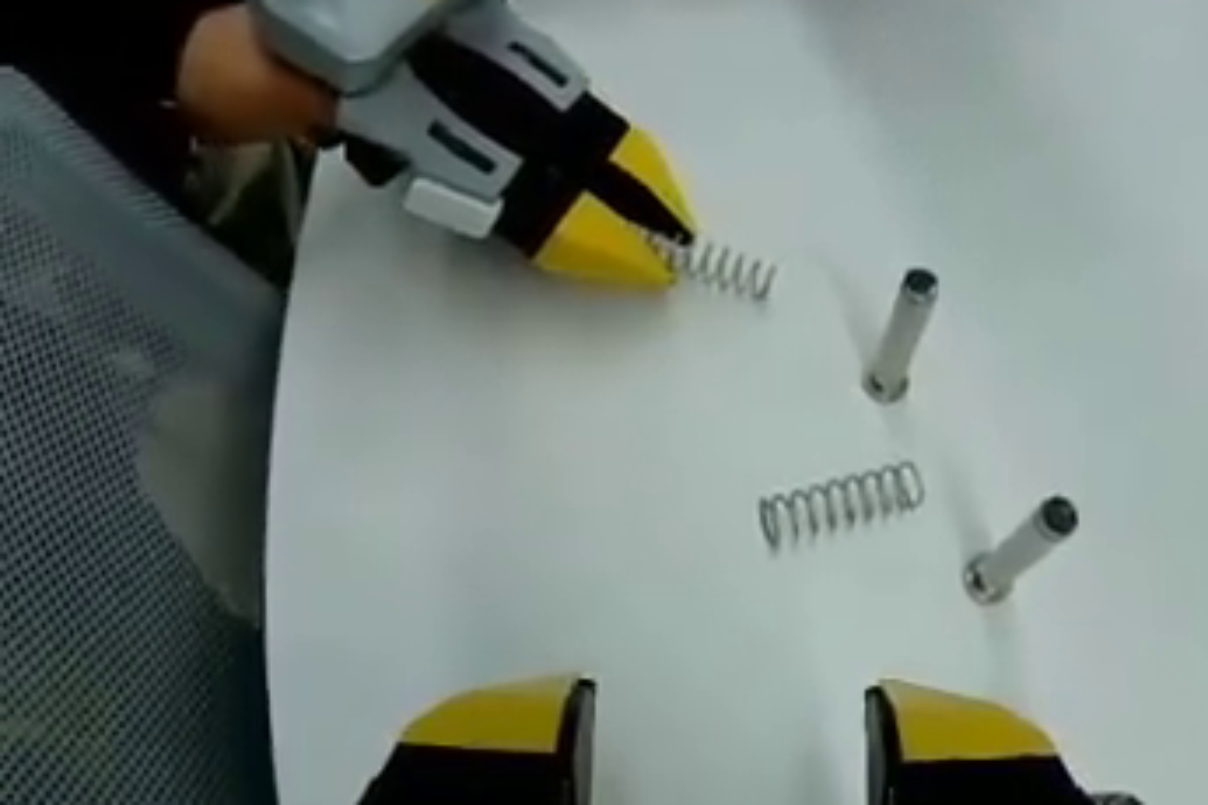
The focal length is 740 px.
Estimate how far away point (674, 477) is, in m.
0.25
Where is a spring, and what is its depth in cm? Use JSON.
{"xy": [891, 491], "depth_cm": 24.4}
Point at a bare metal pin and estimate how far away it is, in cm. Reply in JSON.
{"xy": [1048, 526], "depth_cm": 17.6}
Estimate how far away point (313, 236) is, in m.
0.31
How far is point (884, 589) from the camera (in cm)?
22.6
